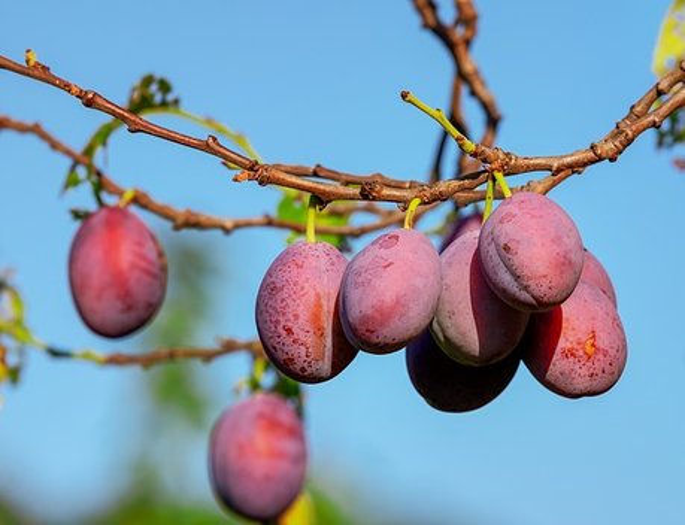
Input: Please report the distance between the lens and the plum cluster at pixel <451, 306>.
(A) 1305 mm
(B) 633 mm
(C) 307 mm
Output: B
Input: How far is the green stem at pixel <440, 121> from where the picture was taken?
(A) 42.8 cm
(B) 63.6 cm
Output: B
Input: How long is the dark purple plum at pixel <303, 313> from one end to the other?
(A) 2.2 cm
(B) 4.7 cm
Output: B
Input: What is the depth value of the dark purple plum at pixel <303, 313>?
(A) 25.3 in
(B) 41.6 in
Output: A
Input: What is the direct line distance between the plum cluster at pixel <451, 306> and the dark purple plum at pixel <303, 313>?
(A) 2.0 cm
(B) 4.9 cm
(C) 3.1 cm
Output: B
